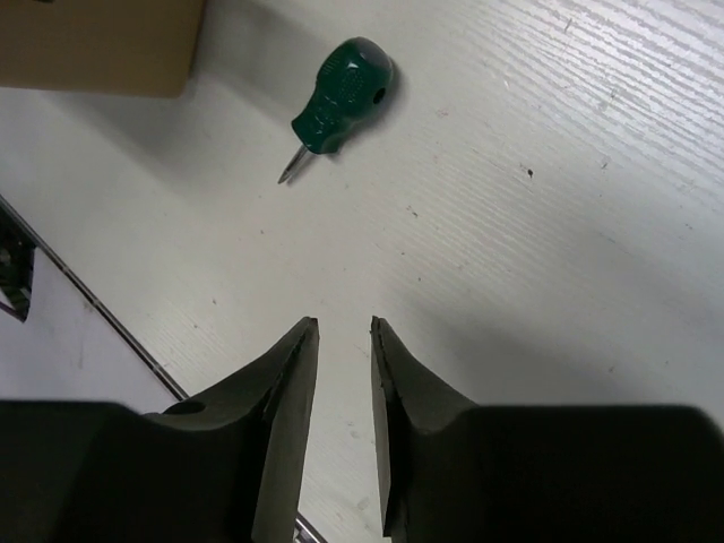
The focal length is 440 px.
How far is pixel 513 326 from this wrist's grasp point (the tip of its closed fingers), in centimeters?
11.1

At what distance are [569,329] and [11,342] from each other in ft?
2.08

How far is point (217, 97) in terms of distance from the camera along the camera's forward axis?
0.954 ft

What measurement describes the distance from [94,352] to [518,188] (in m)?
0.43

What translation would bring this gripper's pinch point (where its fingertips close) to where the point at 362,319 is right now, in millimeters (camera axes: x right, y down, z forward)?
(6, 8, 120)

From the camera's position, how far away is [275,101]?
0.879ft

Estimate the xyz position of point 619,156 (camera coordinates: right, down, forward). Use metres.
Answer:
(0.108, -0.051, 0.185)

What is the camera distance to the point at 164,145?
1.073 ft

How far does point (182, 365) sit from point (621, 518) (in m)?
0.39

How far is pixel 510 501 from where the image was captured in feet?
0.10

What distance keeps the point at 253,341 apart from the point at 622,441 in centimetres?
30.8

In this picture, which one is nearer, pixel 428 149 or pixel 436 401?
pixel 436 401

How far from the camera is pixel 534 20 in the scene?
7.46 inches

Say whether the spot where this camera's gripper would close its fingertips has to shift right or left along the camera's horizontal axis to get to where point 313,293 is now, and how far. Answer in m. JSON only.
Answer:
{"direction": "left", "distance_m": 0.025}

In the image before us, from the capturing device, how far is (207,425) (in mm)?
59

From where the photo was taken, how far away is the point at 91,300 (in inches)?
16.83

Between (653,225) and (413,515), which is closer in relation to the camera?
(413,515)

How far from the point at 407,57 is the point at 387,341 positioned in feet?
0.54

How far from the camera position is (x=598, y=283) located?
0.653 ft

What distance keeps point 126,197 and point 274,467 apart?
0.35 m

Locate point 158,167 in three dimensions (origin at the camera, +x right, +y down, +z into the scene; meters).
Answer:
(-0.155, -0.084, 0.336)

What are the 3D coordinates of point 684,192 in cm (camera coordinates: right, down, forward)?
(13.0, -3.4, 17.6)

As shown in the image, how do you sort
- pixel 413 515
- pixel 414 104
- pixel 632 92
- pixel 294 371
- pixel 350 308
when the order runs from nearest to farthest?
pixel 413 515
pixel 294 371
pixel 632 92
pixel 414 104
pixel 350 308

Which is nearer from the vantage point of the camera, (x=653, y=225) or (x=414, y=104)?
(x=653, y=225)

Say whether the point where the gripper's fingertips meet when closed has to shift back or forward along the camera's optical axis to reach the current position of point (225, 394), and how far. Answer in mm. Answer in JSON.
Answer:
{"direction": "back", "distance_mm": 65}

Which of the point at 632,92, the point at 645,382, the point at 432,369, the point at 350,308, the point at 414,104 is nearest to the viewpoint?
the point at 632,92

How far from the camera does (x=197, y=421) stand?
66 millimetres
